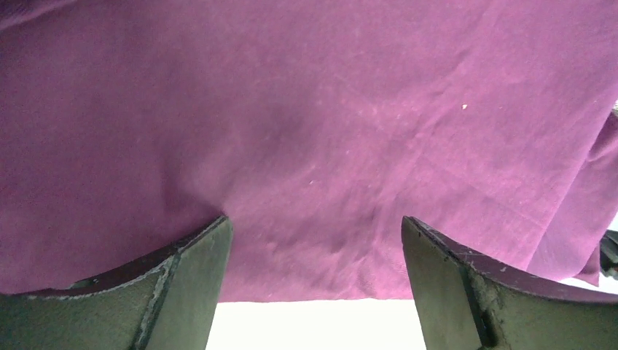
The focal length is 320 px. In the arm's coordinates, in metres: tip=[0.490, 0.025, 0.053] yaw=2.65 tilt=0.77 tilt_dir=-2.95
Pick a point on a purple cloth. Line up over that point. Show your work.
Purple cloth: at (318, 118)
Going straight down, the gripper lands at: (283, 194)
Error right in the picture ≈ 0.023 m
Error up in the picture ≈ 0.038 m
Picture right, in the arm's axes = (cos(yaw), sin(yaw)) = (cos(2.65), sin(2.65)) = (-0.882, 0.472)
Picture up, in the arm's axes = (-sin(yaw), cos(yaw)) = (-0.472, -0.882)
Move = error right × picture right + error up × picture up = 0.023 × (-0.882, 0.472) + 0.038 × (-0.472, -0.882) = (-0.038, -0.023) m
New position = tip + move = (0.490, 0.025) + (-0.038, -0.023) = (0.452, 0.002) m
Distance to move = √((-0.038)² + (-0.023)²) = 0.044 m
Lined up before the move (within 0.02 m)? 0.044 ≥ 0.02, so no
